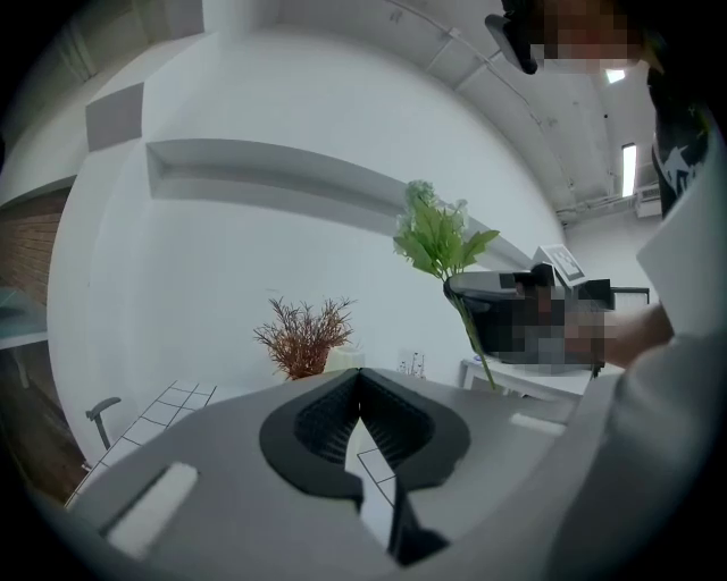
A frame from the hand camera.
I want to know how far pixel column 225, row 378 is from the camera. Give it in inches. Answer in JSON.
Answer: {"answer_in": 17.9}
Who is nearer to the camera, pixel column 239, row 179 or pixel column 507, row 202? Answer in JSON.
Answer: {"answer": "pixel column 239, row 179"}
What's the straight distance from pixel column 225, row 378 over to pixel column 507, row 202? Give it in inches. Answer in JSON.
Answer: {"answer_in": 73.4}
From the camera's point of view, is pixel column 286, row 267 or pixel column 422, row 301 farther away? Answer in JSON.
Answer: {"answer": "pixel column 422, row 301"}
